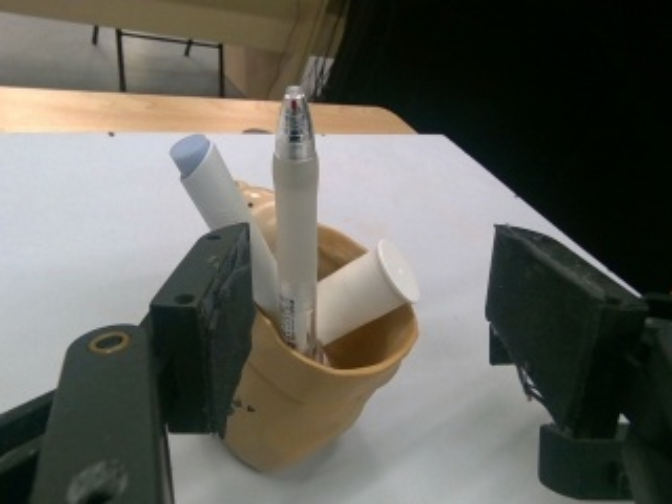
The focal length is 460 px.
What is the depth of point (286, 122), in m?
0.106
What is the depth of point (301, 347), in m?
0.150
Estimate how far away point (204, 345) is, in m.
0.072
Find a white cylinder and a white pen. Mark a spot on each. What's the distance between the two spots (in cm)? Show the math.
White cylinder: pixel (368, 288), depth ≈ 16.7 cm
White pen: pixel (295, 211), depth ≈ 11.9 cm
Offset across the image ≈ 3.4 cm
Depth offset = 16.7 - 11.9 = 4.8 cm
Total distance = sqrt(offset across the image^2 + depth offset^2) = sqrt(3.4^2 + 4.8^2) = 5.9 cm
